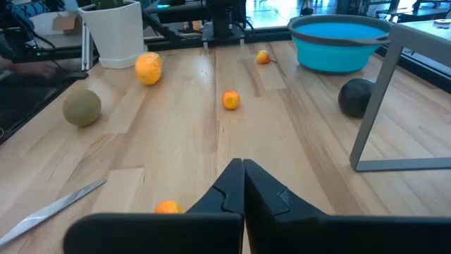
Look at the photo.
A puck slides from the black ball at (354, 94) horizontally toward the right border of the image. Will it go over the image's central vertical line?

no

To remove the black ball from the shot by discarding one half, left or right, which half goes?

right

